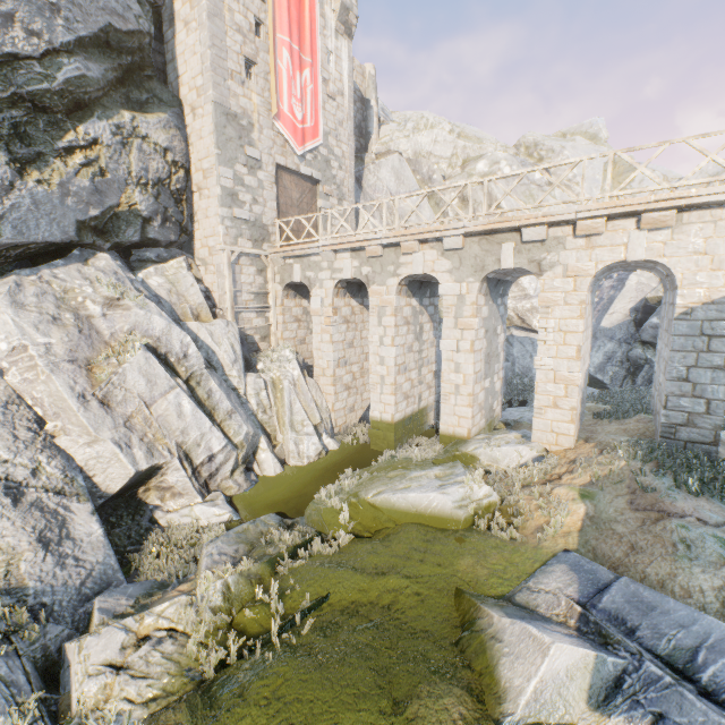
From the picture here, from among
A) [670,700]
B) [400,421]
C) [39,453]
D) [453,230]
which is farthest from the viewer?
[400,421]

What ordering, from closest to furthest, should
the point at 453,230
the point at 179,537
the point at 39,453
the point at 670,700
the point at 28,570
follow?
the point at 670,700
the point at 28,570
the point at 39,453
the point at 179,537
the point at 453,230

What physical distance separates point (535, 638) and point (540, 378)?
7.51 m

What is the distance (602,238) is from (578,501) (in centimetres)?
665

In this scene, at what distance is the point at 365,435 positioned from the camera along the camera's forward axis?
15.6 m

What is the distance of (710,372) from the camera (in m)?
8.62

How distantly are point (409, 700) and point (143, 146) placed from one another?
55.4ft

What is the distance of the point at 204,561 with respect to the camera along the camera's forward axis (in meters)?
7.65

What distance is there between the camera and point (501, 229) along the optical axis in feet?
35.0

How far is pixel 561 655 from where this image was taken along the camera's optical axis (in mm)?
4414

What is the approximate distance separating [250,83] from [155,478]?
15.7 m

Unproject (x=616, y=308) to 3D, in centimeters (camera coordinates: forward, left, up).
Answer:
(2139, -1501, 318)

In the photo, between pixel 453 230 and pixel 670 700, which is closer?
pixel 670 700

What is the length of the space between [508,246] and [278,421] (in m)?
10.2

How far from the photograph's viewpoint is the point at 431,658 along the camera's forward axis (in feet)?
16.1

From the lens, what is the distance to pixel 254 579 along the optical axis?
22.6ft

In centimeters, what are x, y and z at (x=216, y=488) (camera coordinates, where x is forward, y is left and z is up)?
(1131, 454, -394)

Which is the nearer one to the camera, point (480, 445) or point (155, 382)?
point (155, 382)

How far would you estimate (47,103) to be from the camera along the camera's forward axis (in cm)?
1010

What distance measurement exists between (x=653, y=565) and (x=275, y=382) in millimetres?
12677

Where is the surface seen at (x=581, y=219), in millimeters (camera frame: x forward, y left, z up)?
(9484, -5735, 3749)

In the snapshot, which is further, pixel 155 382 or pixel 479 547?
pixel 155 382

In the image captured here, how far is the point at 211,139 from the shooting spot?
46.4 feet
